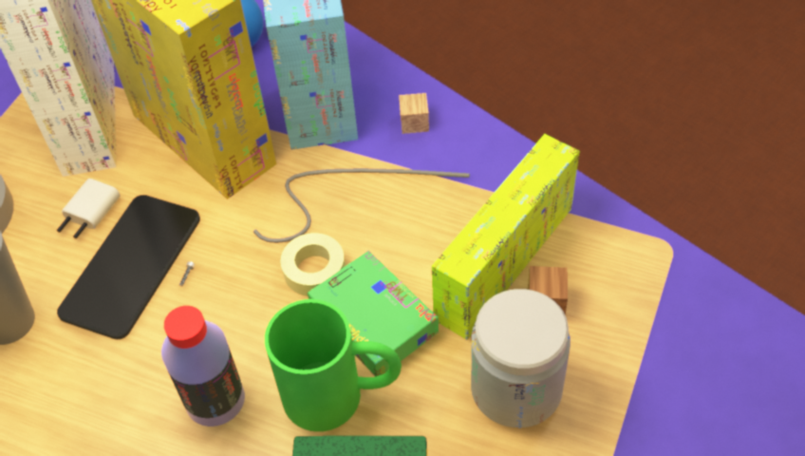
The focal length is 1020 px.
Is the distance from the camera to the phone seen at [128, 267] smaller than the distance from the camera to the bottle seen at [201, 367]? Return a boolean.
False
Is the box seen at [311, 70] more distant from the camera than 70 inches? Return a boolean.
False
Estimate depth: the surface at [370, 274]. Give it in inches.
35.3
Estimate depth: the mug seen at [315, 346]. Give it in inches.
33.5
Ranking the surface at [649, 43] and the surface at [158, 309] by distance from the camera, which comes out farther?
surface at [649, 43]
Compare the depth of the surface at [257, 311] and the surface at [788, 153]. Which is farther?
surface at [788, 153]
